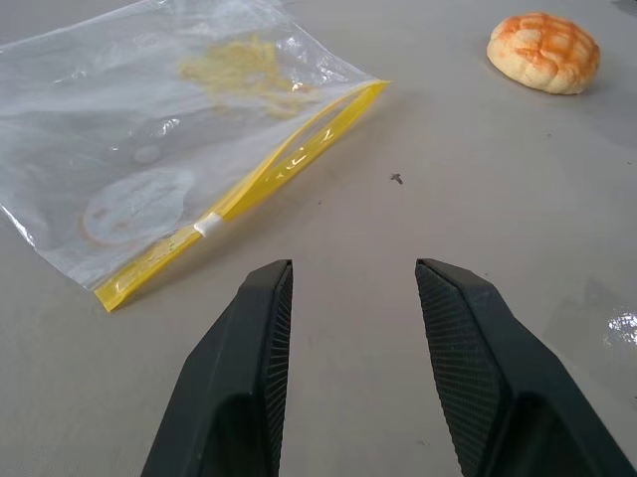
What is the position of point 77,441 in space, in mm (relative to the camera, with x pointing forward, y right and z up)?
(135, -84, -69)

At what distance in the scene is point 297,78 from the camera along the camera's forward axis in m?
0.267

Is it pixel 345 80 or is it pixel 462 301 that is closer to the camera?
pixel 462 301

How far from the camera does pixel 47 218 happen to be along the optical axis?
180 mm

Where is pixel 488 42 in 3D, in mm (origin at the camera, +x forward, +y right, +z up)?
(384, 164, 197)

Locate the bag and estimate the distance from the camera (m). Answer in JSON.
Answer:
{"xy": [169, 128], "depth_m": 0.221}

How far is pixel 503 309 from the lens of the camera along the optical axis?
0.236 feet

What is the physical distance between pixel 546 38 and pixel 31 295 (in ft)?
1.323

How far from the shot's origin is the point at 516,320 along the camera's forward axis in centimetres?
6.9

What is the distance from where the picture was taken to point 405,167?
244mm

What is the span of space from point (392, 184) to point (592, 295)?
0.402 ft

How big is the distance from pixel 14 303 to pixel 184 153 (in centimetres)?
10.6

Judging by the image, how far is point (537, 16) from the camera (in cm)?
35.0

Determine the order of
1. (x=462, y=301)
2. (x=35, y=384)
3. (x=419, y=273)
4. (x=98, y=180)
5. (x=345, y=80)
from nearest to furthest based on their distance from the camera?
(x=462, y=301) → (x=419, y=273) → (x=35, y=384) → (x=98, y=180) → (x=345, y=80)

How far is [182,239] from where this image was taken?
0.574ft

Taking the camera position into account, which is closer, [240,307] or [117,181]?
[240,307]

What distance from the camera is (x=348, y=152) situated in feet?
0.796
